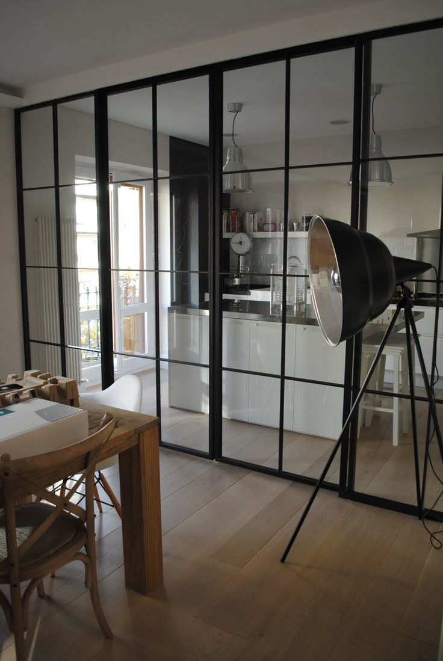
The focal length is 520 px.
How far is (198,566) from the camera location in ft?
7.46

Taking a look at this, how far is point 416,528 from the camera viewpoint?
2.59 metres

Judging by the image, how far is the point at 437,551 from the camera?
2391 millimetres

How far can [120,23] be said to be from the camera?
268cm

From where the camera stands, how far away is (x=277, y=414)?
3.13 metres

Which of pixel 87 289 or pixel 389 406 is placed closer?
pixel 389 406

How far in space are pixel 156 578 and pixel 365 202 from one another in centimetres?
202

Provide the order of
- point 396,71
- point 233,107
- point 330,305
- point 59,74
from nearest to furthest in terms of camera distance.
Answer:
1. point 330,305
2. point 396,71
3. point 233,107
4. point 59,74

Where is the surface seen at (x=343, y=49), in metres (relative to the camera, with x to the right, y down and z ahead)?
(0.61, -1.41, 2.58)

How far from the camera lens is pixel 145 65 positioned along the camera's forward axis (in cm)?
319

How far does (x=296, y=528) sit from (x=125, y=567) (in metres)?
0.78

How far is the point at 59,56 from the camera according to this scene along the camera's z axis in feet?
10.4

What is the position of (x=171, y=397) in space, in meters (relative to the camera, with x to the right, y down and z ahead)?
(-0.34, 0.46, 3.55)

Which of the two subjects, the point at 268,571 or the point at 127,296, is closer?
the point at 268,571

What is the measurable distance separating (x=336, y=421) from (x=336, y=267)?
122 centimetres

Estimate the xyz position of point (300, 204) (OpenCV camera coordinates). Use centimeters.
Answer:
(44, -70, 285)

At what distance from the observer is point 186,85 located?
3.11 metres

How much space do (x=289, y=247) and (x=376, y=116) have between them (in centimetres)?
79

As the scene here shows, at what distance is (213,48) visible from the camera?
9.57 ft

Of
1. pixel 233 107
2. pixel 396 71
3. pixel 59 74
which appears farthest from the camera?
pixel 59 74

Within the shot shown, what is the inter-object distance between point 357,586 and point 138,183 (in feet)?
8.63

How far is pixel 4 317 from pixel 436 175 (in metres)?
3.24

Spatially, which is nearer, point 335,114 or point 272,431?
point 335,114
